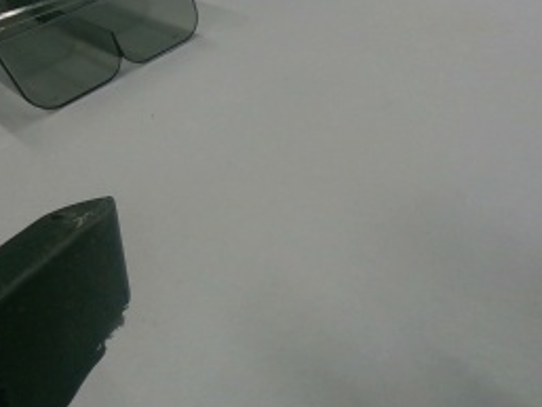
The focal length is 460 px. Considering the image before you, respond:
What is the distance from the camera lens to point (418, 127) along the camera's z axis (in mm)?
204

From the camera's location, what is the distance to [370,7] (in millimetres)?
308

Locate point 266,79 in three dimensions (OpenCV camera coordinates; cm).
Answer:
(-0.2, -7.0, 26.0)

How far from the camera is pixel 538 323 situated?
0.413 ft

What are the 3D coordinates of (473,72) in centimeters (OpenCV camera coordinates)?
(10.4, -6.7, 22.8)

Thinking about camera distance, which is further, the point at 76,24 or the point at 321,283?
the point at 76,24

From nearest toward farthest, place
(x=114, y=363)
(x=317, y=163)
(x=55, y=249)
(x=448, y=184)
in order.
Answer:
1. (x=55, y=249)
2. (x=114, y=363)
3. (x=448, y=184)
4. (x=317, y=163)

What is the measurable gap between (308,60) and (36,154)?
153 millimetres

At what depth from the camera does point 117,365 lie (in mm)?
144

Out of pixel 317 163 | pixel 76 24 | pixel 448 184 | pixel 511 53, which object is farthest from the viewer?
pixel 76 24

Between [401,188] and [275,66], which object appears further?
[275,66]

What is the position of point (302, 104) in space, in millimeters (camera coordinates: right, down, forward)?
(17, -50, 234)

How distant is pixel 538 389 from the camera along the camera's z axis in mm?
113

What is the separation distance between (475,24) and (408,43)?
0.045m

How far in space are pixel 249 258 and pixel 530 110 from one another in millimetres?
143

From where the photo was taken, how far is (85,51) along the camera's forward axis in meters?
0.272

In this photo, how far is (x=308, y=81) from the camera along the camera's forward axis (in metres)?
0.251

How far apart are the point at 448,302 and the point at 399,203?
0.046 meters

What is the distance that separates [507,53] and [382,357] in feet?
0.623

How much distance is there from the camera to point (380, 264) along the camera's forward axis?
152 millimetres

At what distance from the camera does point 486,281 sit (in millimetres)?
140

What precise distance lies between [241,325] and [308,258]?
33 millimetres

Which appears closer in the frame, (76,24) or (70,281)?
(70,281)
